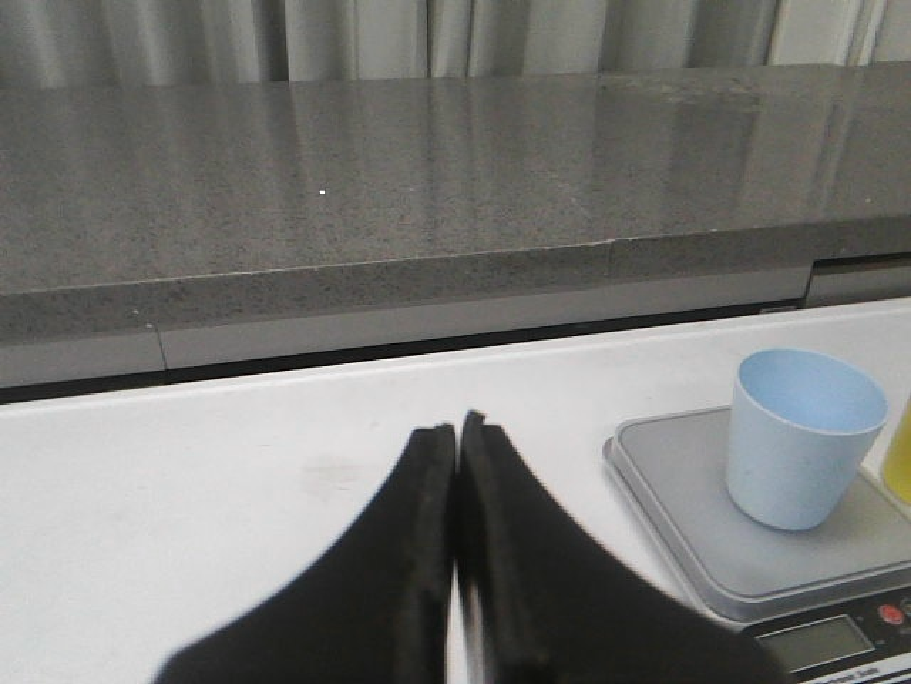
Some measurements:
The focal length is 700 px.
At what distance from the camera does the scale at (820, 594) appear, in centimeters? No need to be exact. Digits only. 37
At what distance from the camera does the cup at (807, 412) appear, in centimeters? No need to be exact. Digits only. 40
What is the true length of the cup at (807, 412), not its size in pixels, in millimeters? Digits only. 99
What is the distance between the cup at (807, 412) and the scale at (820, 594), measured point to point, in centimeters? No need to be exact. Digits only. 10
